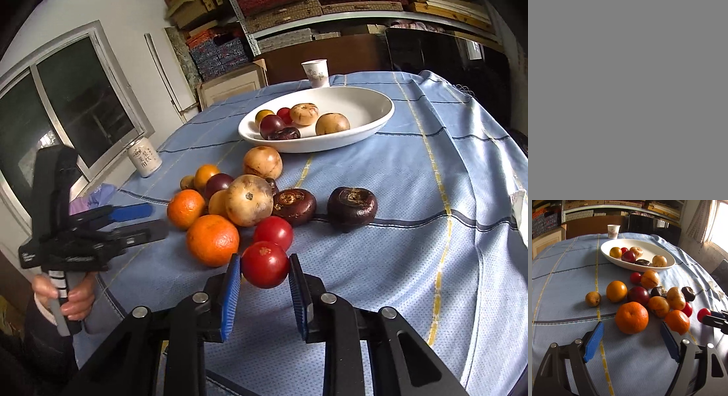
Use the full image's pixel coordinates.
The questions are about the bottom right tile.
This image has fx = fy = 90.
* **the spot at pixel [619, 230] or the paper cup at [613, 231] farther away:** the spot at pixel [619, 230]
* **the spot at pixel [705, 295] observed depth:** 22.2 centimeters
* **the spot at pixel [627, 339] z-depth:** 12.9 centimeters
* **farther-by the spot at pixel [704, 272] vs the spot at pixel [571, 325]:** 21.2 centimeters
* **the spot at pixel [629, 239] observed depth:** 35.2 centimeters
